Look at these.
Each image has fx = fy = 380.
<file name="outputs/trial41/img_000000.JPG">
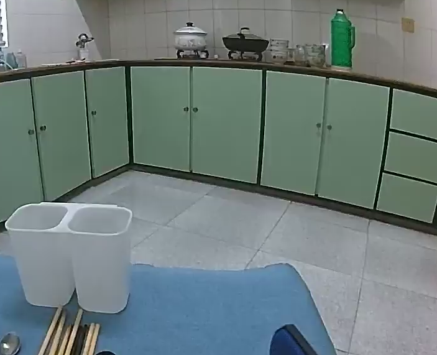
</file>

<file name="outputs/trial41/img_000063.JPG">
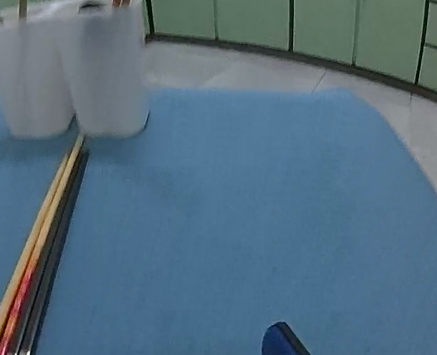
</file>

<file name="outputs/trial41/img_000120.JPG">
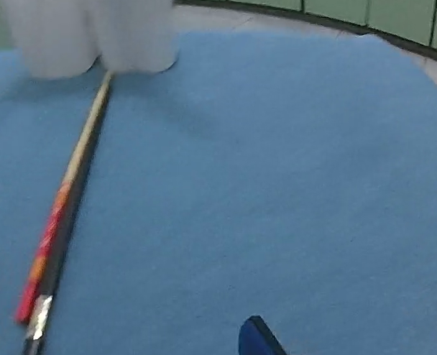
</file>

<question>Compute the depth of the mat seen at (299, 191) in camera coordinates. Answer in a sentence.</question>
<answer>Seen from the camera, the mat seen at (299, 191) lies at a depth of 0.21 metres.</answer>
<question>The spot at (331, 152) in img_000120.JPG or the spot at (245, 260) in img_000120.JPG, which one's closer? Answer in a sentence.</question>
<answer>Of the spot at (245, 260) in img_000120.JPG and the spot at (331, 152) in img_000120.JPG, nearest the camera position is the spot at (245, 260) in img_000120.JPG.</answer>
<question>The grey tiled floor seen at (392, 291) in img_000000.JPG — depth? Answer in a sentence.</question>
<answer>The distance between the camera and the grey tiled floor seen at (392, 291) in img_000000.JPG comes out to 1.47 metres.</answer>
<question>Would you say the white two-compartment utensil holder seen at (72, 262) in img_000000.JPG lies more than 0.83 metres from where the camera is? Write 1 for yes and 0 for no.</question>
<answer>0</answer>
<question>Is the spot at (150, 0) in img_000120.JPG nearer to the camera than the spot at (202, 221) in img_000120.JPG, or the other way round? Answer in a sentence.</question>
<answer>Of the two, the spot at (202, 221) in img_000120.JPG and the spot at (150, 0) in img_000120.JPG, the one nearest the camera is the spot at (202, 221) in img_000120.JPG.</answer>
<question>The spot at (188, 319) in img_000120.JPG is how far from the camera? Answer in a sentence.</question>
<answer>The distance between the lens and the spot at (188, 319) in img_000120.JPG is 0.15 metres.</answer>
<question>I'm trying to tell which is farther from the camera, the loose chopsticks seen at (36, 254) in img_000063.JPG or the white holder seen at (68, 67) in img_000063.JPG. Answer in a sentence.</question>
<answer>Looking at the loose chopsticks seen at (36, 254) in img_000063.JPG and the white holder seen at (68, 67) in img_000063.JPG, the one further back is the white holder.</answer>
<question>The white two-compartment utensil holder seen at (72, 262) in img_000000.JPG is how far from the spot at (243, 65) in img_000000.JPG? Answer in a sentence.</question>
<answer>The white two-compartment utensil holder seen at (72, 262) in img_000000.JPG lies at a distance from the spot at (243, 65) in img_000000.JPG of about 1.97 metres.</answer>
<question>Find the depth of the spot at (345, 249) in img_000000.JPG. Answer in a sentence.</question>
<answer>Relative to the camera, the spot at (345, 249) in img_000000.JPG sits at a depth of 1.78 metres.</answer>
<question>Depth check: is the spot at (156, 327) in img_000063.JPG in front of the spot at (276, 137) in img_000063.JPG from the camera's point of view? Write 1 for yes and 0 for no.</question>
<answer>1</answer>
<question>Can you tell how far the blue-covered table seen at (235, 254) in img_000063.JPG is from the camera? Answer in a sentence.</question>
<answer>The z-distance from the camera to the blue-covered table seen at (235, 254) in img_000063.JPG is 0.24 metres.</answer>
